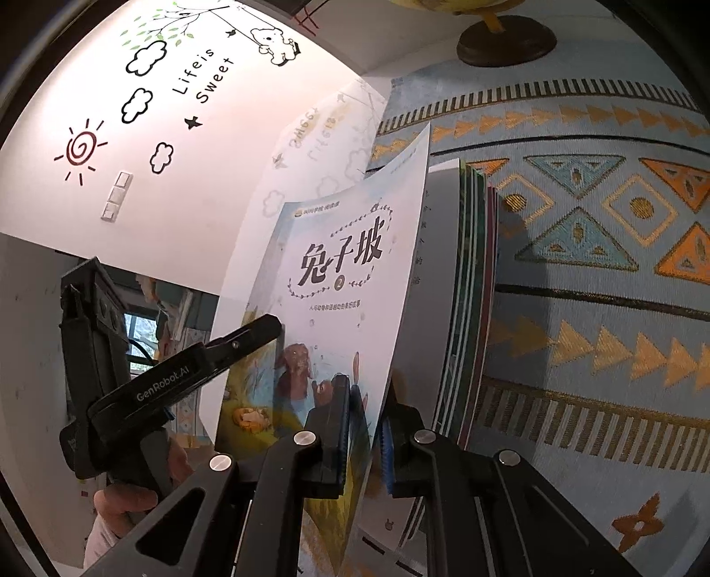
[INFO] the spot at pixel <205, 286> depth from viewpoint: 126.4 centimeters
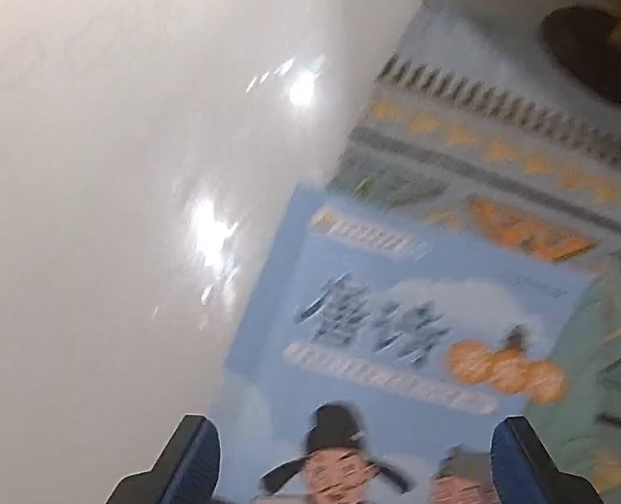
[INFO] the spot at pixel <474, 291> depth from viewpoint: 23.6 centimeters
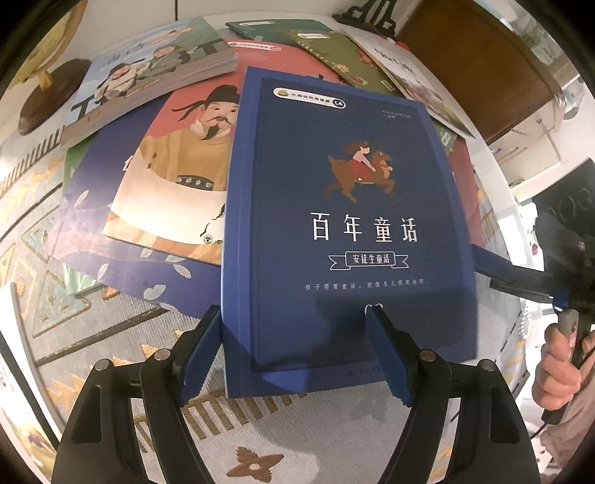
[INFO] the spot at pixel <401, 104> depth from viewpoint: 16.2 centimeters
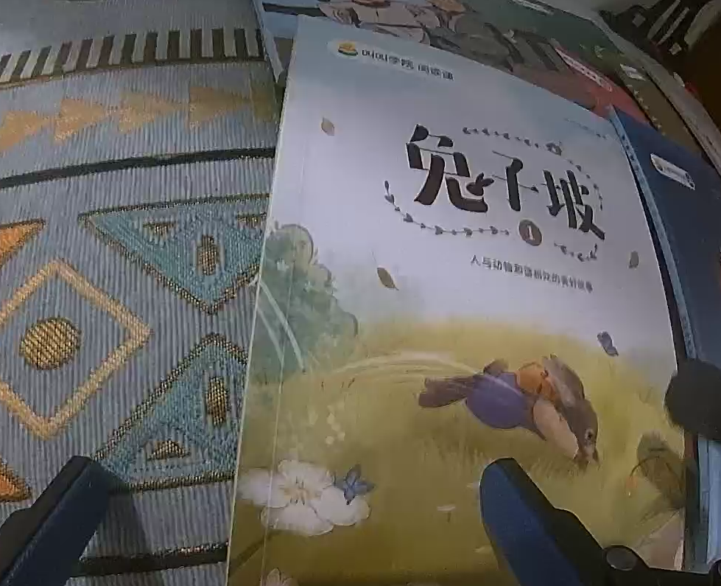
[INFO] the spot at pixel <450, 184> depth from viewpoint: 17.4 centimeters
